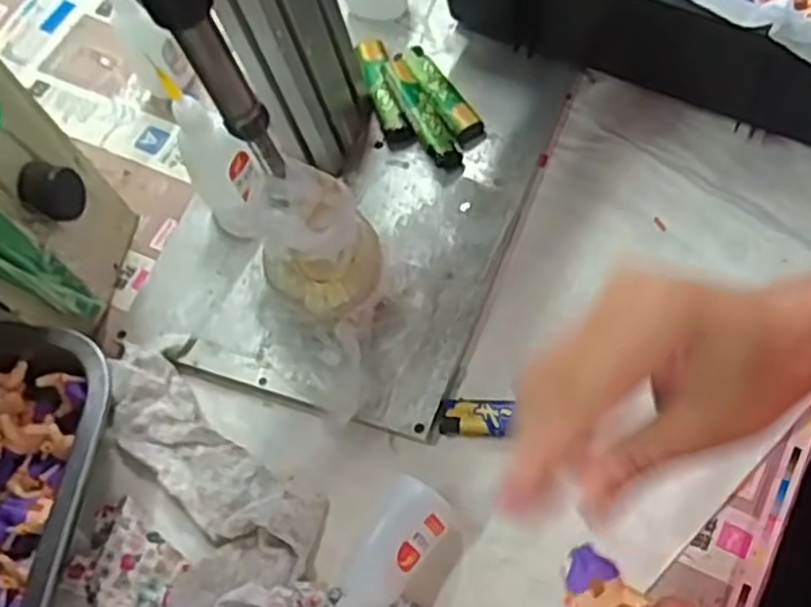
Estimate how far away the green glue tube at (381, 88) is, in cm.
49.6
